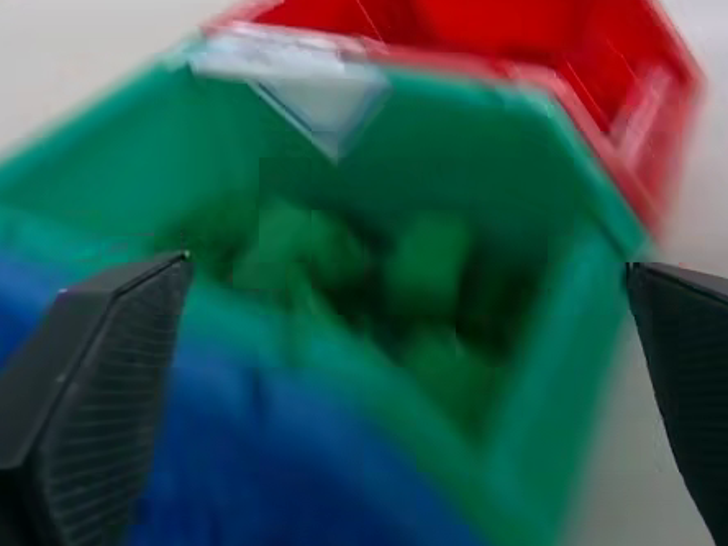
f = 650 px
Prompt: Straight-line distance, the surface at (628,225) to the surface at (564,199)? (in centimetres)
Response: approx 2.0 cm

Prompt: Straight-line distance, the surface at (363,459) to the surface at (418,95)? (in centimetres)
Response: approx 13.1 cm

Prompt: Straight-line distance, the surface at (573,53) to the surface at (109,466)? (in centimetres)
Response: approx 27.9 cm

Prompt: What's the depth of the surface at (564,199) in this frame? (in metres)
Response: That's 0.194 m.

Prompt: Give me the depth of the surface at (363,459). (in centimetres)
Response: It's 10.7 cm away.

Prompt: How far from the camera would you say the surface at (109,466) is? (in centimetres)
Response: Depth: 7.0 cm.

